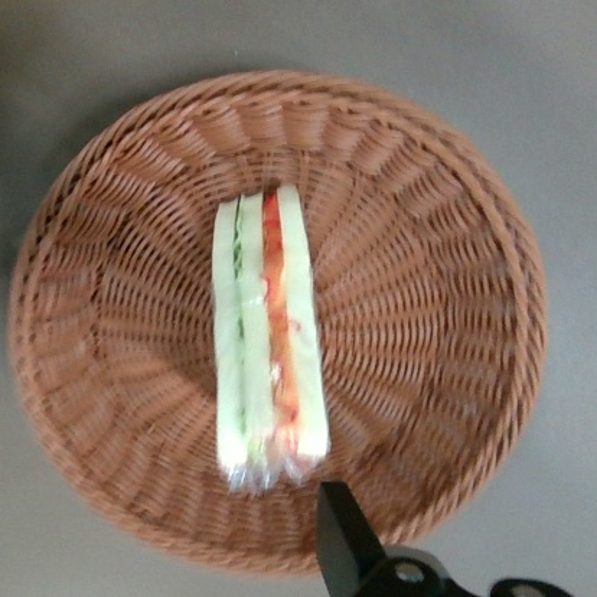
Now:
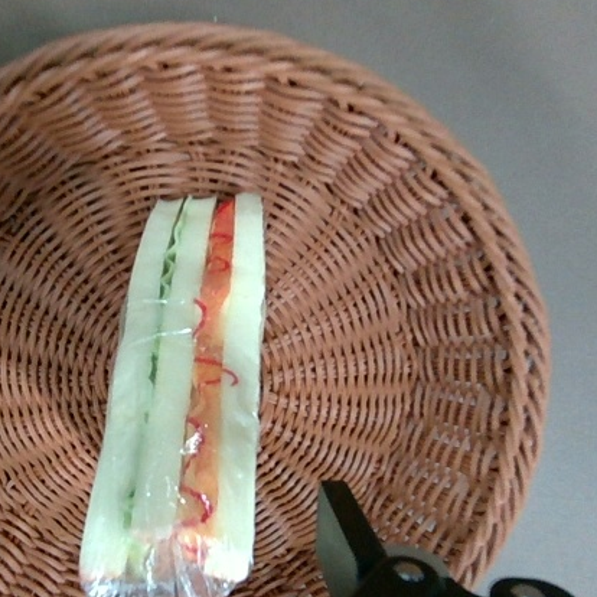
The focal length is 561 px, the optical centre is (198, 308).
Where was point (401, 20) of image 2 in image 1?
[384, 16]
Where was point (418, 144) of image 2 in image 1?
[407, 128]
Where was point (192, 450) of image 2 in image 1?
[277, 377]
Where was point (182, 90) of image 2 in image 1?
[222, 123]
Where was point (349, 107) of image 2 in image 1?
[349, 110]
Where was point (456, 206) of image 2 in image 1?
[445, 166]
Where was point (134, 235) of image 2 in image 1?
[207, 232]
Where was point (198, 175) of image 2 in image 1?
[245, 177]
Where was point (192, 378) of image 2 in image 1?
[268, 330]
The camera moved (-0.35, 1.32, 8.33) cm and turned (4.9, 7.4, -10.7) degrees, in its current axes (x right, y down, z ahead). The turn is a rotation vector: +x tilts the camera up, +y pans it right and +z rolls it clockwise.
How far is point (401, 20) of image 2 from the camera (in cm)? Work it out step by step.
In image 1: (384, 16)
Lens distortion: small
With the camera's turn undone = (384, 16) rotated by (-4.9, -7.4, 10.7) degrees = (344, 114)
Parallax in y = 114 - 20 = 94 px
Pixels from centre = 114 - 308 = -194 px
Depth = (focal length * move down - pixels from centre * move ahead) / parallax = (561 * 1.32 - (-194) * 8.33) / 94 = (740.52 - (-1616.02)) / 94 = 2356.54 / 94 = 25.1 cm
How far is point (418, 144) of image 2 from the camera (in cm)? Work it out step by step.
In image 1: (407, 128)
Lens distortion: small
With the camera's turn undone = (407, 128) rotated by (-4.9, -7.4, 10.7) degrees = (348, 218)
Parallax in y = 218 - 144 = 74 px
Pixels from centre = 218 - 308 = -90 px
Depth = (focal length * move down - pixels from centre * move ahead) / parallax = (561 * 1.32 - (-90) * 8.33) / 74 = (740.52 - (-749.7)) / 74 = 1490.22 / 74 = 20.1 cm
